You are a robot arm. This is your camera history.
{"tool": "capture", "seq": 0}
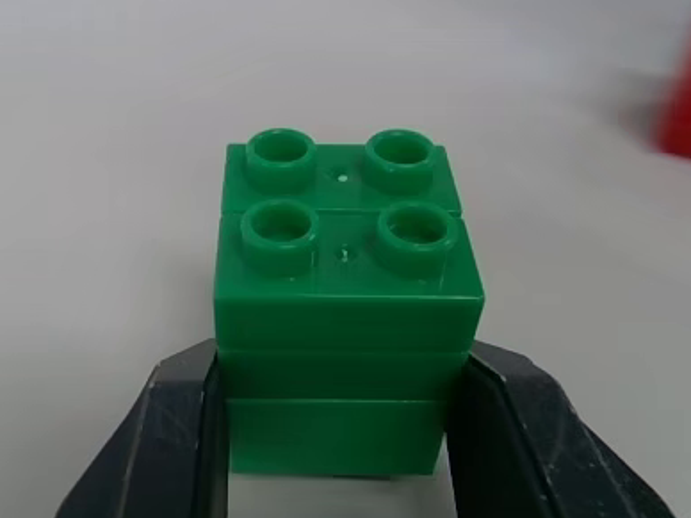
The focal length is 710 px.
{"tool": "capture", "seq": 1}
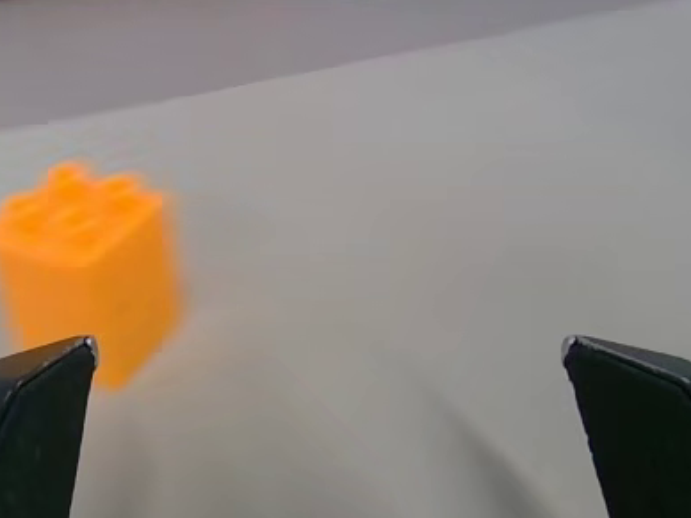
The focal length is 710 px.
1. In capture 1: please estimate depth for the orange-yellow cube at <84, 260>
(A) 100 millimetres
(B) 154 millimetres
B
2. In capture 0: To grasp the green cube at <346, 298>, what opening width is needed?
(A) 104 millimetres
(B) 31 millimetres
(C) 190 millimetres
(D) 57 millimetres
B
